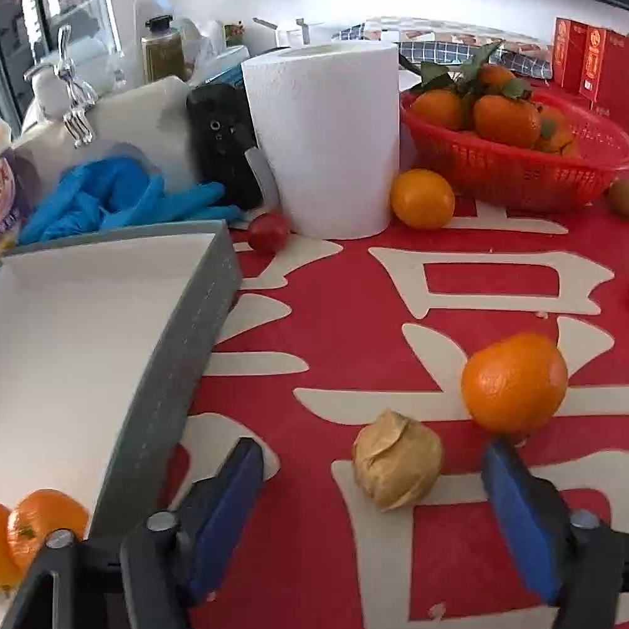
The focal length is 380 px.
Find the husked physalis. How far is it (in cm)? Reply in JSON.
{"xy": [397, 459], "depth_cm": 9.9}
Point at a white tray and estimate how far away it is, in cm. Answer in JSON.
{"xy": [176, 355], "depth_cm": 12.4}
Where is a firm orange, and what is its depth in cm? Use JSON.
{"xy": [514, 382], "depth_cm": 10.6}
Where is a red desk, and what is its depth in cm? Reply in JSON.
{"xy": [600, 269], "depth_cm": 17.8}
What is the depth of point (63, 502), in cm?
8.6
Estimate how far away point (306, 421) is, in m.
0.133
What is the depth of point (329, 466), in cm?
12.2
